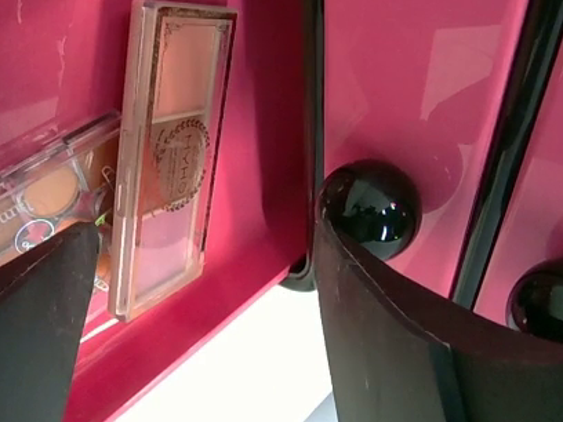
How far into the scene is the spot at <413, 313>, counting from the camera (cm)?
Maybe 8.9 centimetres.
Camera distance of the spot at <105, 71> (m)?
It's 0.166 metres away.
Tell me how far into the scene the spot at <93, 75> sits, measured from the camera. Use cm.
Its depth is about 16.3 centimetres.
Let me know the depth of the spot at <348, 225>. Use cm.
The spot at <348, 225> sits about 15.4 centimetres away.
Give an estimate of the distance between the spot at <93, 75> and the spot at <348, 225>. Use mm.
roughly 91 millimetres
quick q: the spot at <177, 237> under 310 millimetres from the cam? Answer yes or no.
yes
